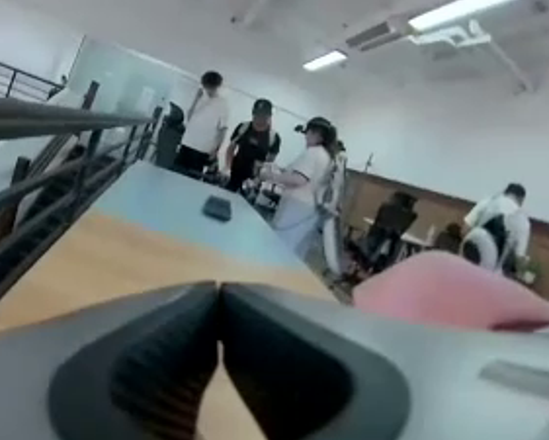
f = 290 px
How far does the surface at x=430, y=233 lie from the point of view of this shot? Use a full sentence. Measured from the camera, the surface at x=430, y=233 is 3.86 metres away.
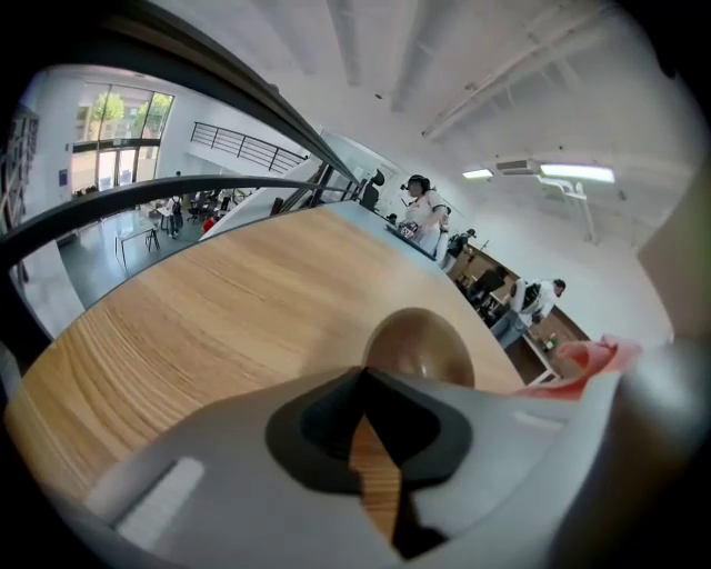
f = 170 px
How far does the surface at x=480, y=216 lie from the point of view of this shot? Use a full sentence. Measured from the camera, the surface at x=480, y=216 is 4.52 metres away.
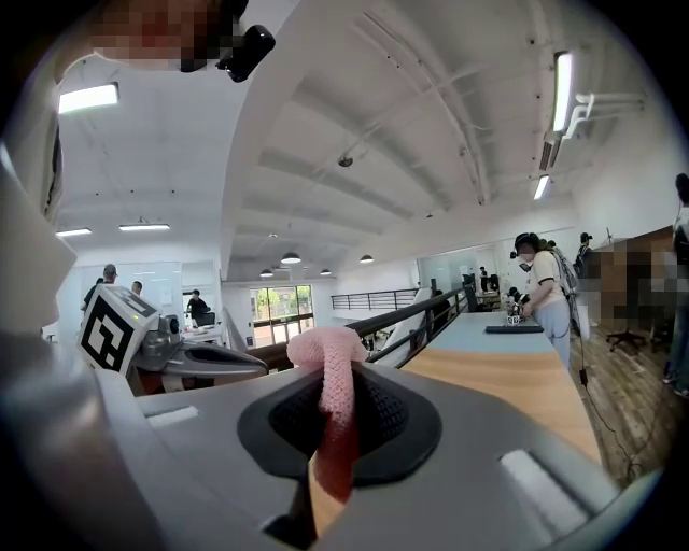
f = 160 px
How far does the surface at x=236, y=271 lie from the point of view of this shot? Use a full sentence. Measured from the camera, the surface at x=236, y=271 is 6.26 metres away.
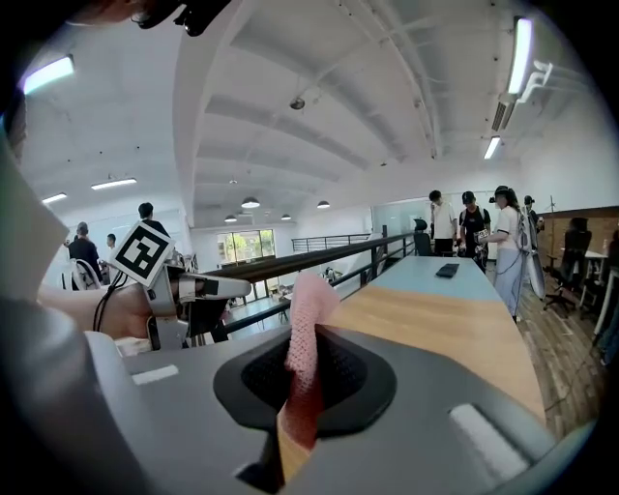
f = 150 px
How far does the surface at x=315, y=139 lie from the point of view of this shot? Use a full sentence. Measured from the camera, the surface at x=315, y=139 is 3.52 metres away.
